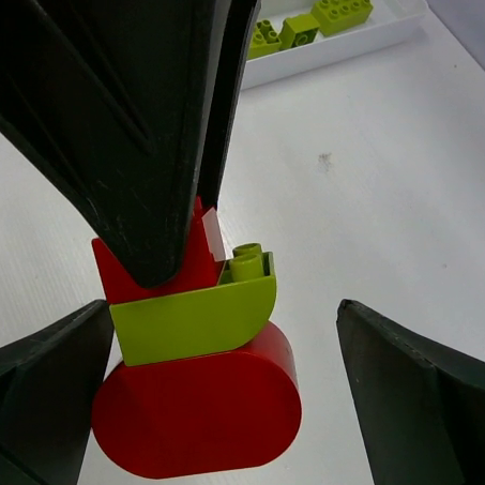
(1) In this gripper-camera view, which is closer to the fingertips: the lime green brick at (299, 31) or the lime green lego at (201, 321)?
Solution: lime green lego
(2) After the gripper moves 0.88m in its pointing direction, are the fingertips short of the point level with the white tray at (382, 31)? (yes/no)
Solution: no
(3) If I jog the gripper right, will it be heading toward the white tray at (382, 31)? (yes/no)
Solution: yes
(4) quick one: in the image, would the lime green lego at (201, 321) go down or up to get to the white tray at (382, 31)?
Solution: up
